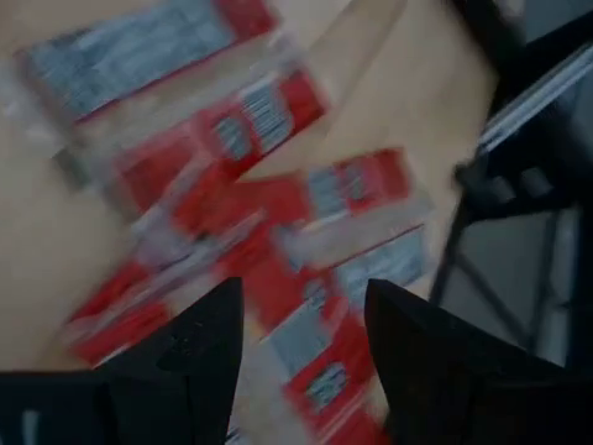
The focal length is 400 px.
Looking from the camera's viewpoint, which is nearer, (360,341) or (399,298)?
(399,298)

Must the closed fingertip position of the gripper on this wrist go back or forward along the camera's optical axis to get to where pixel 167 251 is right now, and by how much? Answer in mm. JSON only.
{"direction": "forward", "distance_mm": 75}

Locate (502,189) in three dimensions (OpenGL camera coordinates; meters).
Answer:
(0.289, 0.046, -0.580)

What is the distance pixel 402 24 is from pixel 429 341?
37.6cm

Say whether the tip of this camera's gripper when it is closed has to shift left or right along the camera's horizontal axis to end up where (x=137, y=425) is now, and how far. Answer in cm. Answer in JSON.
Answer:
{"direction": "left", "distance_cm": 1.9}

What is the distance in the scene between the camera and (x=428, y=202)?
33.1 centimetres

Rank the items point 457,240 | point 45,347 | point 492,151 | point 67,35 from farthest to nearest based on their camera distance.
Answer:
point 492,151 → point 457,240 → point 67,35 → point 45,347

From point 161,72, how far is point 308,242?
4.90 inches

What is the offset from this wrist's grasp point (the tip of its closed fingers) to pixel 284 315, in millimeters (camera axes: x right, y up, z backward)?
(-9, -26, -90)

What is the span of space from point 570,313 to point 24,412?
2.737 m

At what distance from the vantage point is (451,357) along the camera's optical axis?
0.216 feet

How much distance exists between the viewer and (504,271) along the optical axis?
2092 millimetres

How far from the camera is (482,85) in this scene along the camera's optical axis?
458mm

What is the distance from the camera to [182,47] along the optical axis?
0.210 metres

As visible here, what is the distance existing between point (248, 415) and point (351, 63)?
0.263m

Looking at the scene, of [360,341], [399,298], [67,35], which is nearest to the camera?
[399,298]

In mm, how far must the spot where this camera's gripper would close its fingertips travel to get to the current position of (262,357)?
96

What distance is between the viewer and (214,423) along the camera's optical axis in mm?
71

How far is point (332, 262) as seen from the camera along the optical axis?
0.833 ft

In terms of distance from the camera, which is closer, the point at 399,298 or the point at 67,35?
the point at 399,298

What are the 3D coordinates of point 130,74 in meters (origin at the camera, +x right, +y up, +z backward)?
(-0.081, 0.072, -0.191)

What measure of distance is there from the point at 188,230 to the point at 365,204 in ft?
0.438

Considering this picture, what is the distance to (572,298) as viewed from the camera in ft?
7.577

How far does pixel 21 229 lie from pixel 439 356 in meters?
0.170

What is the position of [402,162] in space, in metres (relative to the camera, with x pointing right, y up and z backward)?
(0.081, 0.046, -0.315)

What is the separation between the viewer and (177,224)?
190mm
